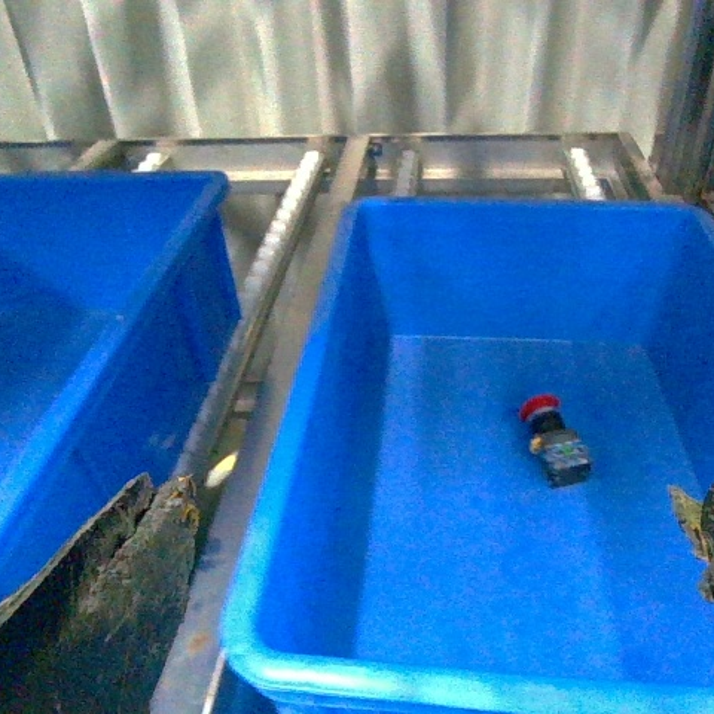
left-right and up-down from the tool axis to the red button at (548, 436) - Right 121 mm, then down 244 mm
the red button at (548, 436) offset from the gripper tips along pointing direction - 341 mm
